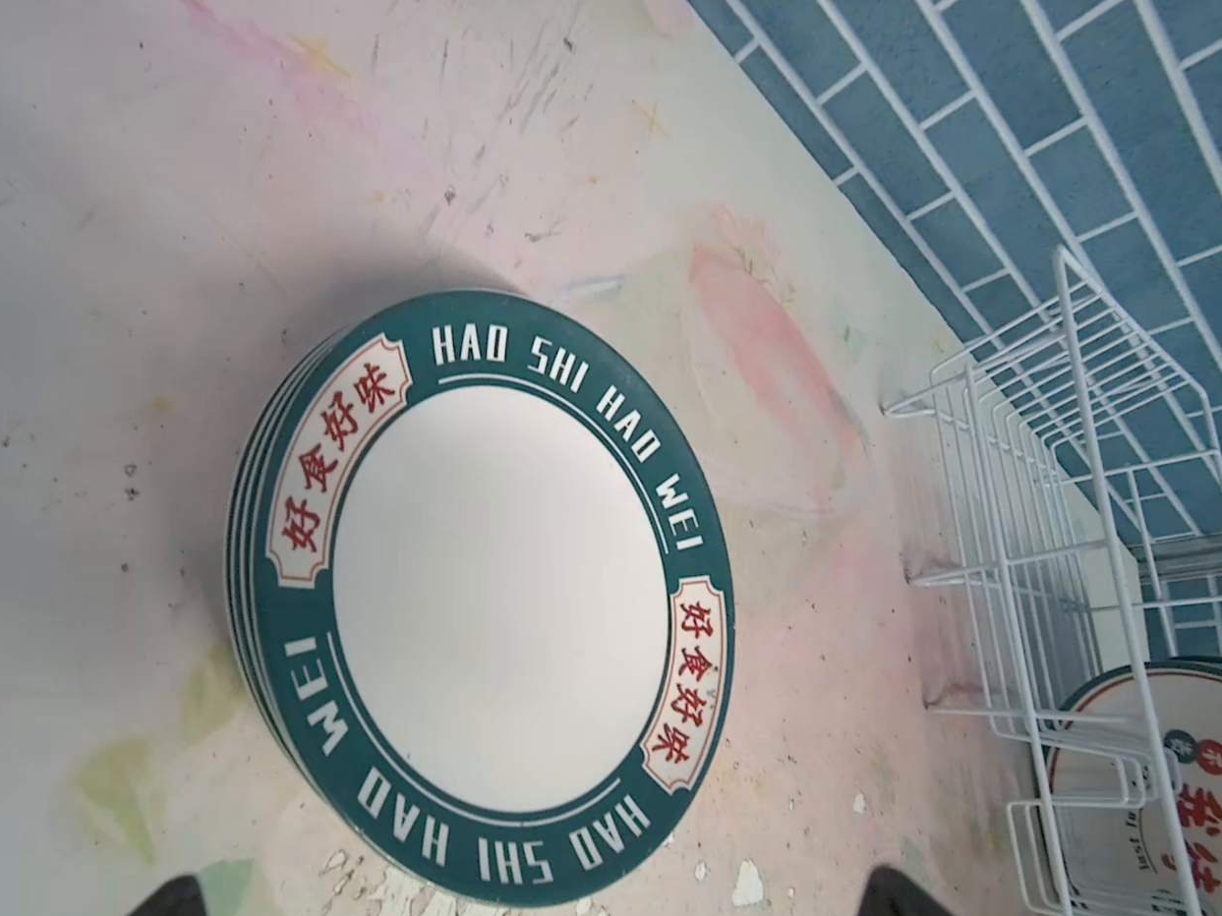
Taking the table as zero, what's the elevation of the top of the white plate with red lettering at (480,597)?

4.1 cm

